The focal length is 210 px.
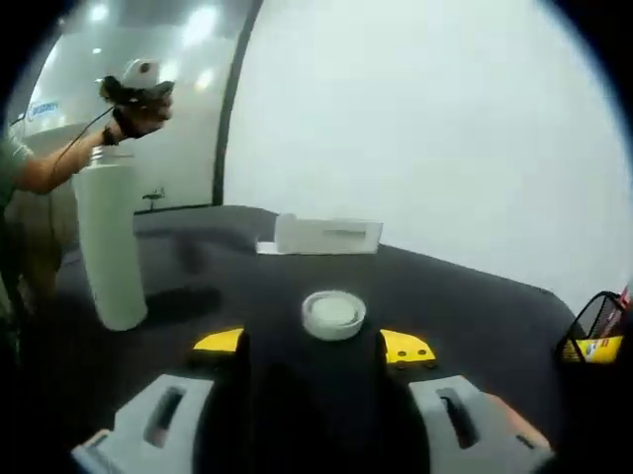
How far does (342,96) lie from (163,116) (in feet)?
1.605

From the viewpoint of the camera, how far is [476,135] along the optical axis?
1.075 ft

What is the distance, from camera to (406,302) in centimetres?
24.7

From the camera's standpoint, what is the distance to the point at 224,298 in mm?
219

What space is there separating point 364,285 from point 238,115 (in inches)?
38.83

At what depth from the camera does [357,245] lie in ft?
1.346

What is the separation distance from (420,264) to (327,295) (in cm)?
27.2

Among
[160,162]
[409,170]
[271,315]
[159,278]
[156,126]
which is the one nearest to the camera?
[271,315]

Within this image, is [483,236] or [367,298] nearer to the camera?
[367,298]

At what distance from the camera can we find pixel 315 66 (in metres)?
0.552

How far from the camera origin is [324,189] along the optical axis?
0.622 meters

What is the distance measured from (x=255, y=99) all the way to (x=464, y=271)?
0.994m

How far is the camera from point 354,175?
0.551 m

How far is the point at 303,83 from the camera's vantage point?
59.7 centimetres

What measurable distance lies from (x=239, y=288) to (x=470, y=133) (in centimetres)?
54.9

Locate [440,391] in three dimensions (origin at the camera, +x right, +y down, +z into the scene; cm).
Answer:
(4.4, 5.4, 4.7)

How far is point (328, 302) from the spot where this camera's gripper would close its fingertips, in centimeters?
8.2

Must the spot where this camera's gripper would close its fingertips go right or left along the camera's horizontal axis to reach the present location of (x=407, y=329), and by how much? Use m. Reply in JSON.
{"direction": "right", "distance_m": 0.089}

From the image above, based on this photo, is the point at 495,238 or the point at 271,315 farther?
the point at 495,238

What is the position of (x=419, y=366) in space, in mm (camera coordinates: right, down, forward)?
(44, 55, 67)

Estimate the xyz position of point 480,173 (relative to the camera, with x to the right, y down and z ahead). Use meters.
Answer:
(0.368, -0.140, 0.342)

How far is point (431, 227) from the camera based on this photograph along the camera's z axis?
1.445ft

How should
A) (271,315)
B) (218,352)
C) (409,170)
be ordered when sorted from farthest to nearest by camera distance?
(409,170) > (271,315) > (218,352)

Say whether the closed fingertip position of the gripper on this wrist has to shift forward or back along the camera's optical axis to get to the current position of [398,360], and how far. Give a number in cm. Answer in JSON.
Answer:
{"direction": "back", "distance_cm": 5.3}

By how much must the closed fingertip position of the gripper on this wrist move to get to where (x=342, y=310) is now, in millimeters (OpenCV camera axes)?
(16, 18, 68)

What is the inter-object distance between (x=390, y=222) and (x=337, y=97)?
16.07 inches
